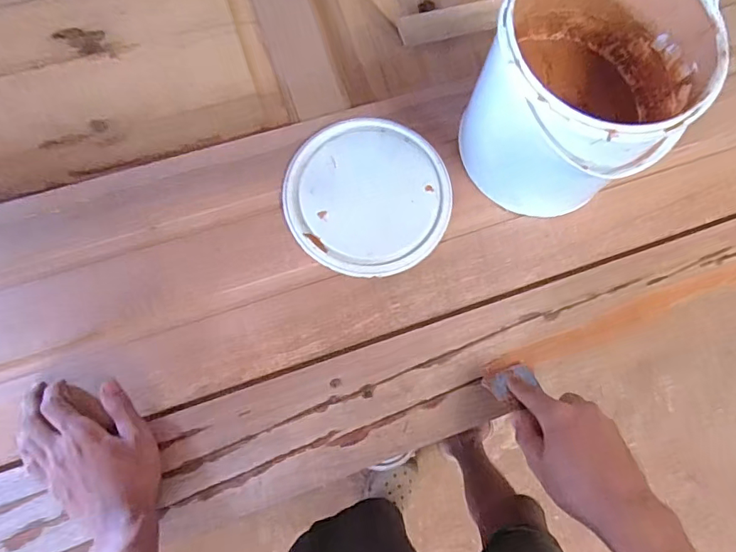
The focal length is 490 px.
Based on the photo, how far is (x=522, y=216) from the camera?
53.2 cm

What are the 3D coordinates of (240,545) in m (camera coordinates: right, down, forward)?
(-0.317, 0.675, 1.245)

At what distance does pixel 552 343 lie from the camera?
19.50 inches

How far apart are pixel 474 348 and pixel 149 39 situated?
533 millimetres

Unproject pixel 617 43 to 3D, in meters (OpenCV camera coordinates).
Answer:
(0.254, -0.236, 0.484)

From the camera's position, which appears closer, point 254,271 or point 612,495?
point 612,495

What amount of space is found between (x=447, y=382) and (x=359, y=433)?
10.0cm

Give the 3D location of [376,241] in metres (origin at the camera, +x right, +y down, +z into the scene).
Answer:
(0.009, -0.037, 0.516)

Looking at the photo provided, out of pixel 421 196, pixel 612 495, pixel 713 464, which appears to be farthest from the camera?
pixel 713 464

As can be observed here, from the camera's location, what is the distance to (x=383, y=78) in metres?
0.613

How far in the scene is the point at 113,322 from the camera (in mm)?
507

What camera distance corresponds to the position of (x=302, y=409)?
48.3 cm

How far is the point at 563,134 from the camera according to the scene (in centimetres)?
37.7

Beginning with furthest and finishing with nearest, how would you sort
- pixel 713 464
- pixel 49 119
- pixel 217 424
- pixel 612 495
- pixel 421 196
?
pixel 713 464 → pixel 49 119 → pixel 421 196 → pixel 217 424 → pixel 612 495

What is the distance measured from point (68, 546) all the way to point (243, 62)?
53.4 cm

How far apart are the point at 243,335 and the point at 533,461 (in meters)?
0.295

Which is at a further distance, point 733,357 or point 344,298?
point 733,357

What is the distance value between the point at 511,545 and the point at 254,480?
448mm

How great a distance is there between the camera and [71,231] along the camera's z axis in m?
0.523

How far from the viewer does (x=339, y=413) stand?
1.571 ft

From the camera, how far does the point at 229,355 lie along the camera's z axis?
493 mm

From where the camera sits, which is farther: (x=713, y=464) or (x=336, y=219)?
(x=713, y=464)

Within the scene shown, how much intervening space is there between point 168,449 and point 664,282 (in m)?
0.533
